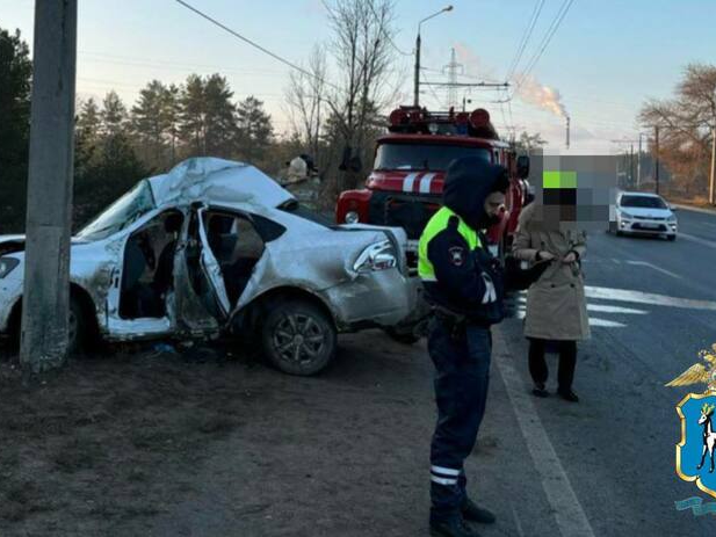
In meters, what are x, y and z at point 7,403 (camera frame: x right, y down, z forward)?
(-2.39, 0.92, 5.34)

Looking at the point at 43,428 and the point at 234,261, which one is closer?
the point at 43,428

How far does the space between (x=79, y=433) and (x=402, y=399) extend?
2586mm

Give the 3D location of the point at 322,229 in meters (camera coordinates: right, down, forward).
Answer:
(-0.33, -0.36, 7.25)

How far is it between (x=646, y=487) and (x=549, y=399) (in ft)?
6.28

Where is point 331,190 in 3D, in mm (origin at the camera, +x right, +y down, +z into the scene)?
(-904, -2618, 26914)

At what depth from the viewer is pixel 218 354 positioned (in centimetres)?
736

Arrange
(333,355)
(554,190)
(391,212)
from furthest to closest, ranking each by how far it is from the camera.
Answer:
(391,212) → (333,355) → (554,190)

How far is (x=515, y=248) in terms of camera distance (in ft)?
20.1

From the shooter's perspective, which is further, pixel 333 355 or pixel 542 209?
pixel 333 355

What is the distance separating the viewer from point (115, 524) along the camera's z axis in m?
3.82

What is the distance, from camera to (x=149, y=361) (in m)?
6.88

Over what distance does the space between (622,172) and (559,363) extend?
162cm

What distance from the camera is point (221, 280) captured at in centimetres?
711

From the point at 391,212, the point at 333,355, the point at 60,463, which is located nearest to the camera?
the point at 60,463

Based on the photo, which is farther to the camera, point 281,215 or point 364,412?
point 281,215

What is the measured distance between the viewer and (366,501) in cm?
427

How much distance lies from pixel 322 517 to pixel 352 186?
21.4m

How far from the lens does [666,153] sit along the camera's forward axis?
77.4m

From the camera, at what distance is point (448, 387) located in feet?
12.7

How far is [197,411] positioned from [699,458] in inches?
129

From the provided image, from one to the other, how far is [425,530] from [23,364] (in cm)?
355

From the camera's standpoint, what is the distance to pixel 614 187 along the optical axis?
5.72 m
